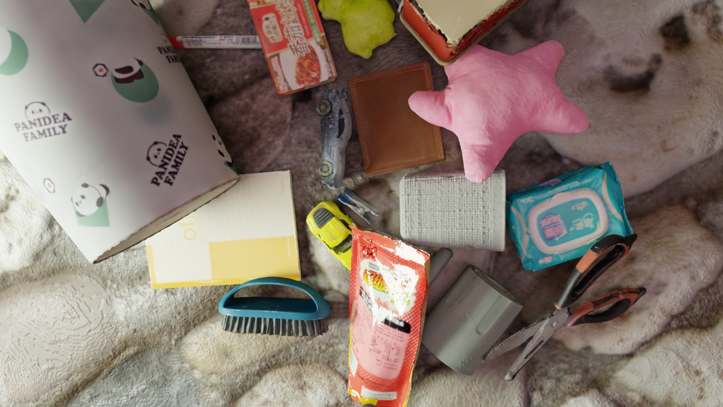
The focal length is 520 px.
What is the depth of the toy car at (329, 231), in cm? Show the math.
Edges: (306, 216), (351, 263)
Actual size ~ 8.0 cm
Apparent size = sqrt((351 - 306)**2 + (263 - 216)**2) = 65 px
Distance = focal length * actual size / apparent size = 520 * 8.0 / 65 = 64.0 cm
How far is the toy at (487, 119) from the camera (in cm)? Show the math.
Edges: (419, 116), (562, 46)
Actual size ~ 17.7 cm
Apparent size = sqrt((562 - 419)**2 + (116 - 46)**2) = 159 px
Distance = focal length * actual size / apparent size = 520 * 17.7 / 159 = 57.9 cm
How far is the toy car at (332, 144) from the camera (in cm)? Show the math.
Edges: (333, 88), (336, 189)
Actual size ~ 12.1 cm
Apparent size = sqrt((336 - 333)**2 + (189 - 88)**2) = 101 px
Distance = focal length * actual size / apparent size = 520 * 12.1 / 101 = 62.3 cm
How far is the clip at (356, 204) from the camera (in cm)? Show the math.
Edges: (342, 187), (379, 216)
Actual size ~ 5.8 cm
Apparent size = sqrt((379 - 342)**2 + (216 - 187)**2) = 47 px
Distance = focal length * actual size / apparent size = 520 * 5.8 / 47 = 64.2 cm
